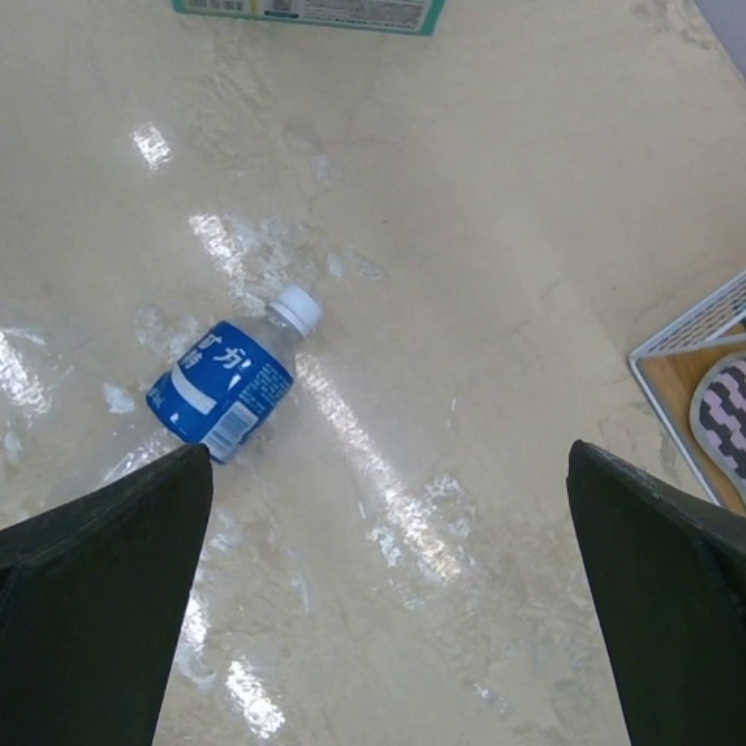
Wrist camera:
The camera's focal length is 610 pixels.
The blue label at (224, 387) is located 22.4 cm from the end effector's fingertips.
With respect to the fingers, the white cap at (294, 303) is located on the left.
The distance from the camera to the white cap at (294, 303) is 38.0 cm.
